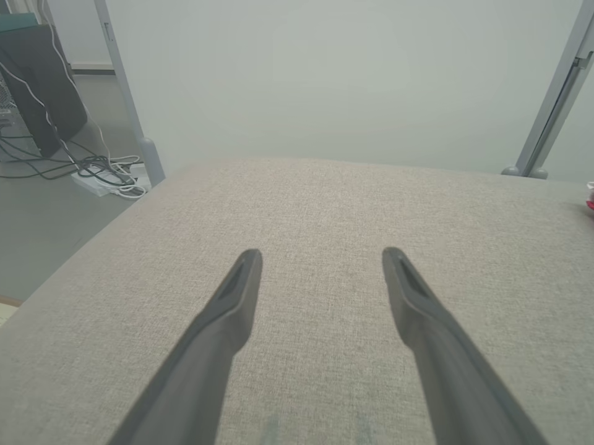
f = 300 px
| camera range to the surface at [570, 186] | 36 cm |
| nearer to lens (the surface at [494, 332] / the surface at [48, 68]) | the surface at [494, 332] |
| distance between the surface at [48, 68] and the surface at [570, 186] | 162 cm |
